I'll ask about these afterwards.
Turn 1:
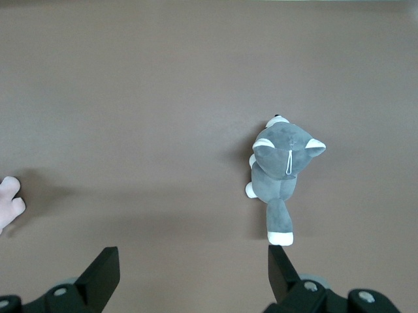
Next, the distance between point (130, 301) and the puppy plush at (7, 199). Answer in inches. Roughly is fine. 15
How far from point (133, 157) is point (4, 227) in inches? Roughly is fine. 14
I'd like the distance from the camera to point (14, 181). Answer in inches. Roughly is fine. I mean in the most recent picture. 23
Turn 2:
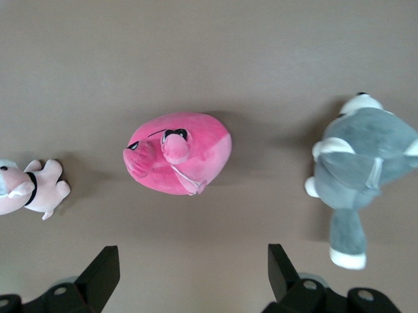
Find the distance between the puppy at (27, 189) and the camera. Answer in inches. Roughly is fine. 19
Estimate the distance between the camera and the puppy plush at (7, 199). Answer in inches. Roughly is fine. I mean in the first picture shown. 22
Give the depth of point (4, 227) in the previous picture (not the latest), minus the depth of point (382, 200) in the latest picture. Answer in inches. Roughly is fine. 5
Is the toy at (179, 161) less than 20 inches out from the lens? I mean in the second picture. yes
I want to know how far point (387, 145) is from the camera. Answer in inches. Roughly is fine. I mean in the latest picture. 12
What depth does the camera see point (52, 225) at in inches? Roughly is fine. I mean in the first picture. 24
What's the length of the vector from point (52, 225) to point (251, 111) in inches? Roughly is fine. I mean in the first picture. 22
